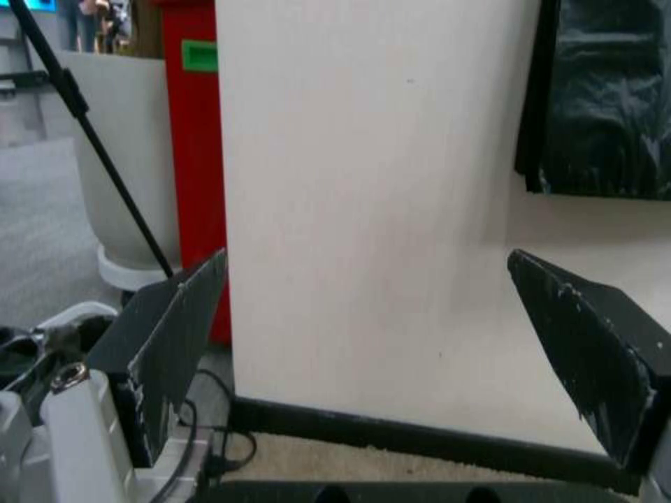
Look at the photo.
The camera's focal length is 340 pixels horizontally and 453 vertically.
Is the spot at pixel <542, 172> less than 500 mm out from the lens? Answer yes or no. Yes
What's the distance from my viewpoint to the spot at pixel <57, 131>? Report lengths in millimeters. About 2894 mm
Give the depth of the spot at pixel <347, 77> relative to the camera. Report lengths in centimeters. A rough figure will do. About 47 cm
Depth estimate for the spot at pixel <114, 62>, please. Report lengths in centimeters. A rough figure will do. About 73 cm
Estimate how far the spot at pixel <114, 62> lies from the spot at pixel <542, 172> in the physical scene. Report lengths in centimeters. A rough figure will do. About 83 cm
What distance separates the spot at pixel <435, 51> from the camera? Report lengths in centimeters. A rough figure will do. About 45 cm
